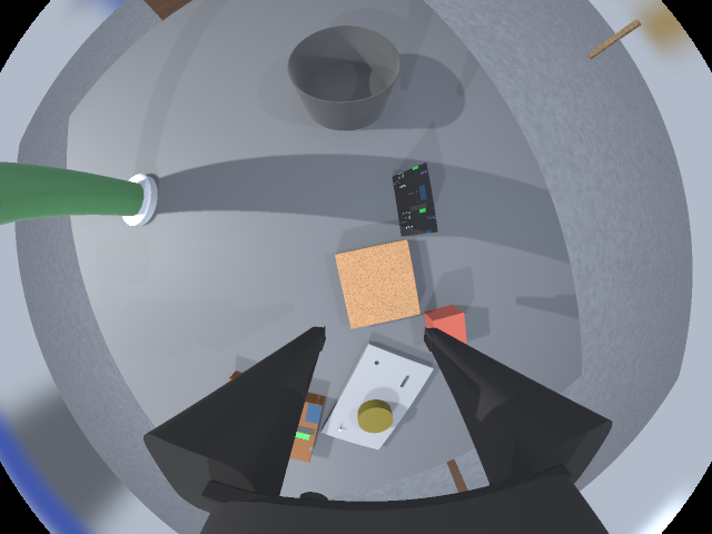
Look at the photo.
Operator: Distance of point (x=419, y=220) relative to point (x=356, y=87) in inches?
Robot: 8.6
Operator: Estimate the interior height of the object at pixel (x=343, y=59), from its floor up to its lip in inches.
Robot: 3.2
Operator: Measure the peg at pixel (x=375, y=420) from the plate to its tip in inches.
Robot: 0.8
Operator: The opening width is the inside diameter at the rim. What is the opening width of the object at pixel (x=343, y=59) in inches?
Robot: 5.2
